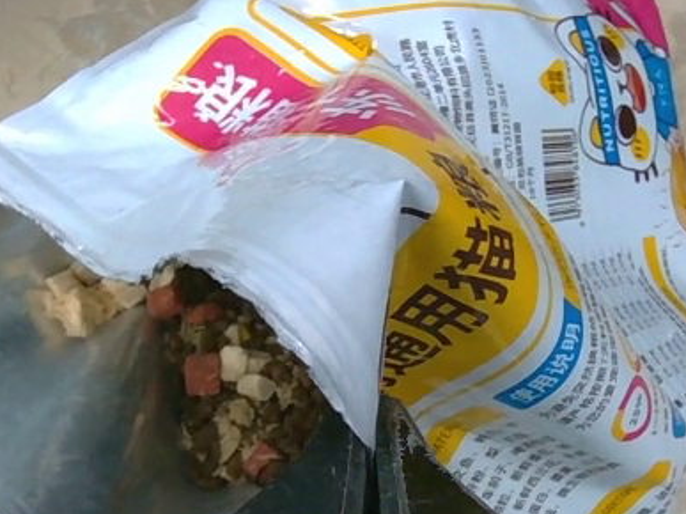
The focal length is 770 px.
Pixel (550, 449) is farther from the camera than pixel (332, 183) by 5.1 cm.
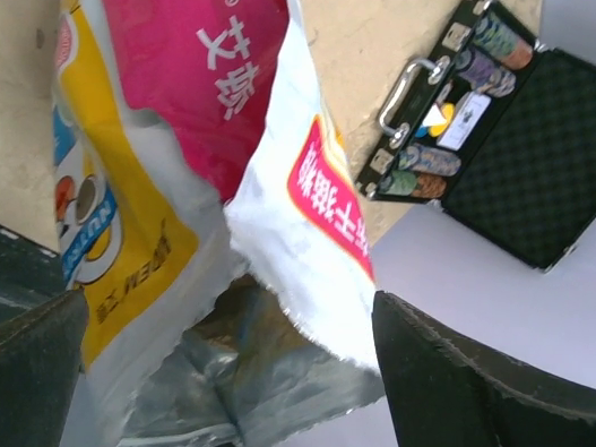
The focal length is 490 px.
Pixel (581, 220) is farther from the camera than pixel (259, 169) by 61.0 cm.
